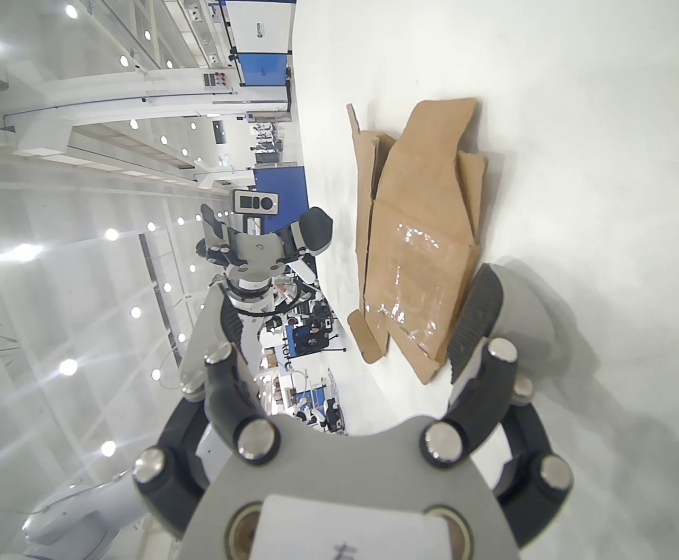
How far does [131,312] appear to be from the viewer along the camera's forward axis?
436.5cm

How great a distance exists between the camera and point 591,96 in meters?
0.07

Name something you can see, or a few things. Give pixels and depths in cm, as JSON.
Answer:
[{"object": "carton", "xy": [419, 228], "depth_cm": 14.9}]

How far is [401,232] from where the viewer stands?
0.17 meters

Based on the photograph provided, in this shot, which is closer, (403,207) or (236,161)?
(403,207)

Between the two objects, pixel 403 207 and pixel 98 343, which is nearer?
pixel 403 207

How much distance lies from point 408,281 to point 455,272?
0.04m

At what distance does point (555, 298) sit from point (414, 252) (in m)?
0.08

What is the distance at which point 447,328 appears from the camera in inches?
5.53

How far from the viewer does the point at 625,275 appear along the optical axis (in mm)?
69

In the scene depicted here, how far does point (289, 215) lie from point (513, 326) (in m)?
1.43

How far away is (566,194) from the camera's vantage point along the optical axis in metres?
0.08

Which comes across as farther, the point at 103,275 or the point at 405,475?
the point at 103,275

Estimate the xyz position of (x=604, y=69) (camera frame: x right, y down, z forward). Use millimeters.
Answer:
(72, -57, 64)

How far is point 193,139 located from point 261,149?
60.03 inches

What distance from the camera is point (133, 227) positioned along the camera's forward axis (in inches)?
185.94

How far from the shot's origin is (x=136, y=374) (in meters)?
4.23

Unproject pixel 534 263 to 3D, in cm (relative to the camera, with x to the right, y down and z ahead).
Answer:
(7.1, -0.3, 9.5)
